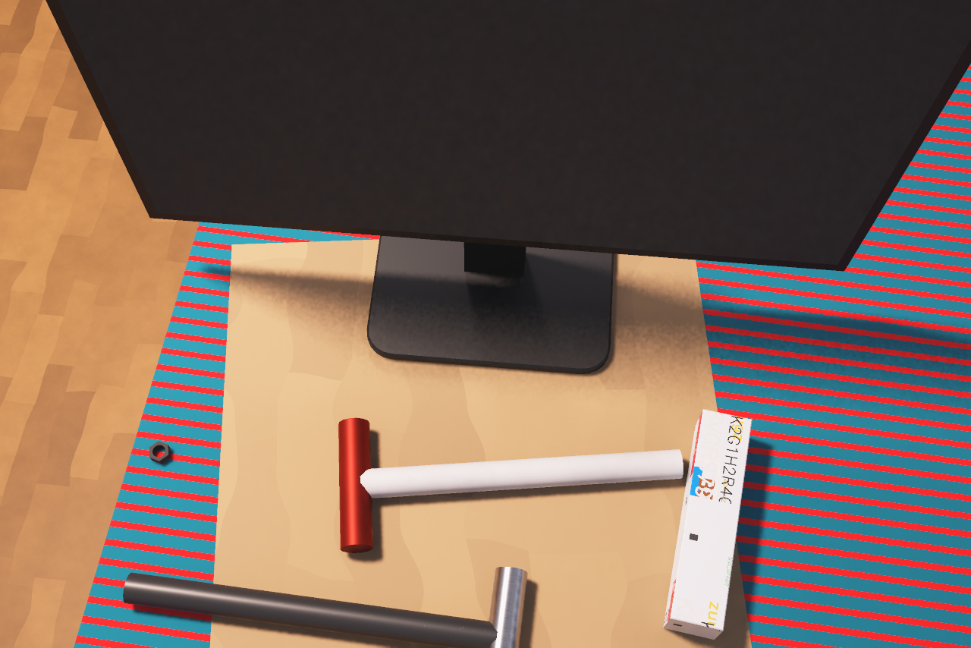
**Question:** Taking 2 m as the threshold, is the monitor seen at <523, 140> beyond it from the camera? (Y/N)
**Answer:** N

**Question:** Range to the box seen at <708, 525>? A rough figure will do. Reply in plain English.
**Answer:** 0.94 m, roughly.

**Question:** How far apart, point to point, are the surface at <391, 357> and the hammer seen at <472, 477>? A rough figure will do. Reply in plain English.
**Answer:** 0.14 m

